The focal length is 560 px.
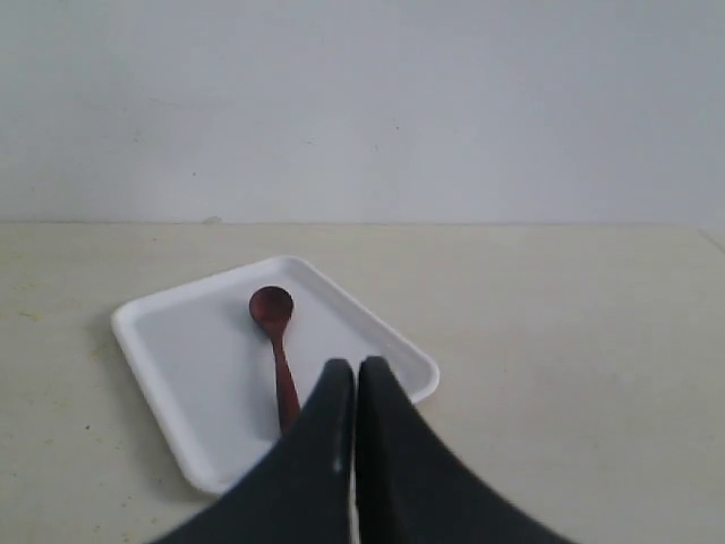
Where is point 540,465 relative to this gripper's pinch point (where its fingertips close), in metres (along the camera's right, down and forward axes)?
(0.117, 0.109, 0.244)

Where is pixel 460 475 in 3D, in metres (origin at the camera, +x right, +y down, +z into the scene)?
(0.013, 0.030, 0.075)

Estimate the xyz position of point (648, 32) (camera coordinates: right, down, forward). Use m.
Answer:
(0.296, -0.222, 0.579)

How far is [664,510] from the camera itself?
13.09 inches

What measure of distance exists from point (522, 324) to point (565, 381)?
0.260 ft

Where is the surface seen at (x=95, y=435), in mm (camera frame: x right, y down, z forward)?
(-184, 131, 392)

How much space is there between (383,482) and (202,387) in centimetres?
38.7

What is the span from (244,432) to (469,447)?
0.155 metres

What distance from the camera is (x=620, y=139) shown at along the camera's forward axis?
25.01 inches

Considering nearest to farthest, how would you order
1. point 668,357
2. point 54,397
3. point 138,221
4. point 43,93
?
point 54,397 → point 668,357 → point 43,93 → point 138,221

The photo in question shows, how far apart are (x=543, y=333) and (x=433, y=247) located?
0.189 meters

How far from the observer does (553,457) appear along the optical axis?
36.9 centimetres

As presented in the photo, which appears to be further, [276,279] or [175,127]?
[175,127]

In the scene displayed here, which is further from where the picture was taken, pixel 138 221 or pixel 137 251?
pixel 138 221

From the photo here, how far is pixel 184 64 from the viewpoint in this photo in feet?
2.019

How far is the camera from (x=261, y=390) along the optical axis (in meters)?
0.428

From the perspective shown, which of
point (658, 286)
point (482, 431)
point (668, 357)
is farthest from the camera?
point (658, 286)

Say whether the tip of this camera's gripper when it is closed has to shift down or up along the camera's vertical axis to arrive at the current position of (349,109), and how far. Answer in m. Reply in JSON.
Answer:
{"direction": "up", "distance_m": 0.189}

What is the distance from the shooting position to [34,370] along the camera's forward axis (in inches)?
17.93

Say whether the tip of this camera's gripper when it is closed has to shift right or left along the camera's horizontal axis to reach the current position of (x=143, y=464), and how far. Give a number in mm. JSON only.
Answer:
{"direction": "left", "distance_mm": 141}

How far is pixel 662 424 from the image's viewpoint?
395mm

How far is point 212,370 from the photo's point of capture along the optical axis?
1.478ft

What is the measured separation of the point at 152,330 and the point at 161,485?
0.581ft

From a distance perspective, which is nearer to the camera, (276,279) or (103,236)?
(276,279)

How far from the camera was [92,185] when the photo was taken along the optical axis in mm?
689

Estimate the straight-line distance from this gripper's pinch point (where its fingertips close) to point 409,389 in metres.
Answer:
0.319

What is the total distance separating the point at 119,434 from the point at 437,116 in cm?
44.7
